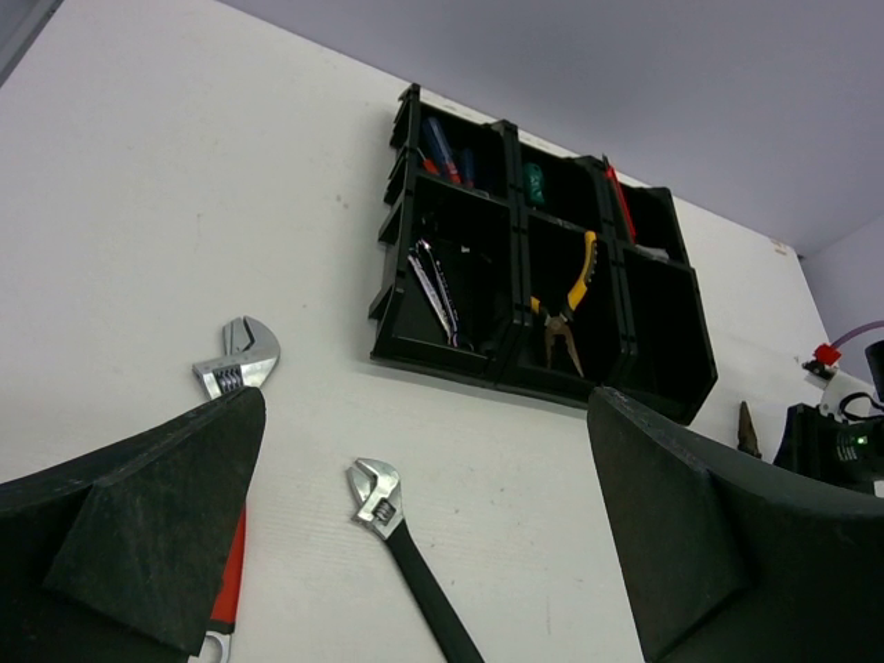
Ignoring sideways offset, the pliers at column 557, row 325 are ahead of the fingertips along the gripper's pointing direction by 27.8 cm.
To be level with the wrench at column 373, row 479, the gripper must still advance 10.4 cm.
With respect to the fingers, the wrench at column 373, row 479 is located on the left.
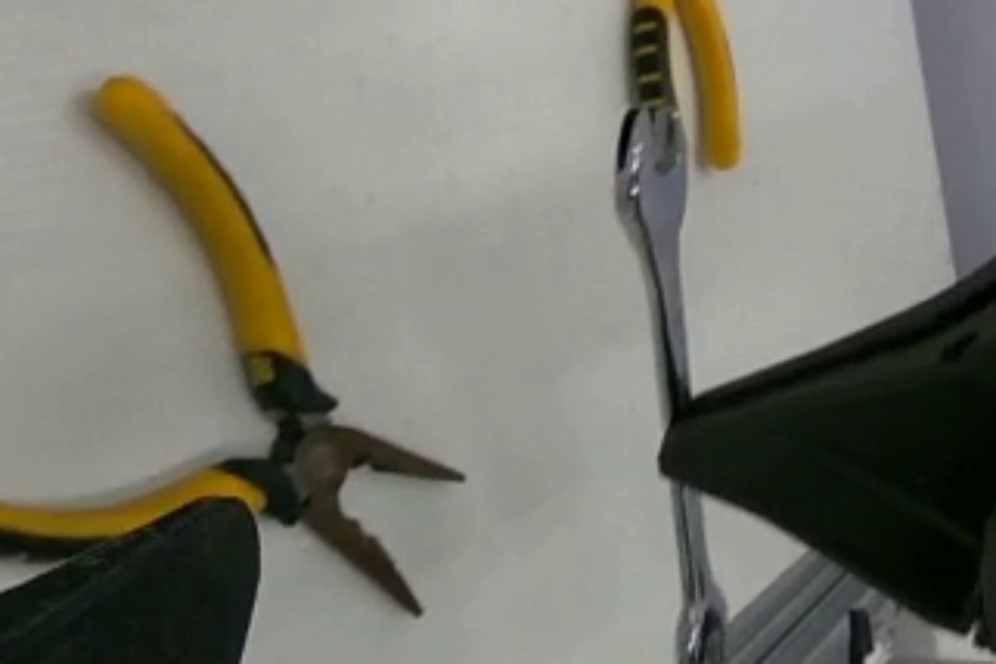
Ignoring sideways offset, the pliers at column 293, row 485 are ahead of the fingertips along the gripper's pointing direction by 9.4 cm.
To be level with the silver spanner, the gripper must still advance 13.1 cm.
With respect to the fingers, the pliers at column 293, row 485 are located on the left.
